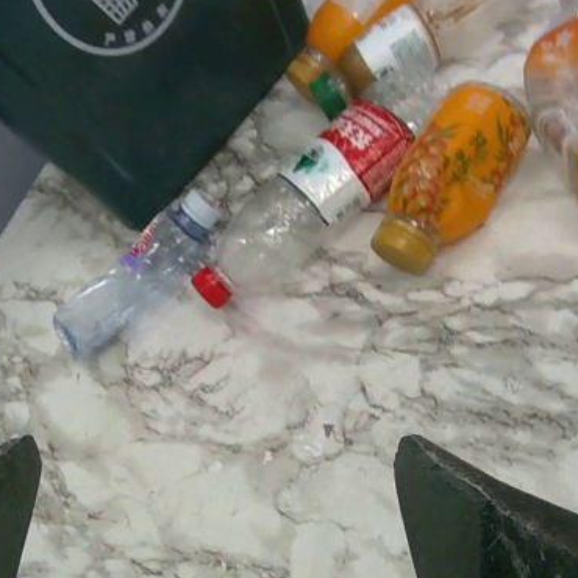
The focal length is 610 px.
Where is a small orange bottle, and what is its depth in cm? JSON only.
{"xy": [452, 172], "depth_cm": 37.3}
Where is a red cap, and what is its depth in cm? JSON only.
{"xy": [213, 286], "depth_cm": 45.4}
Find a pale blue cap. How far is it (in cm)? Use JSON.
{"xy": [199, 210], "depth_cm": 50.1}
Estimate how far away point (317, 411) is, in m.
0.411
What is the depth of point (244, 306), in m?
0.484
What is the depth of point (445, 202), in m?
0.378
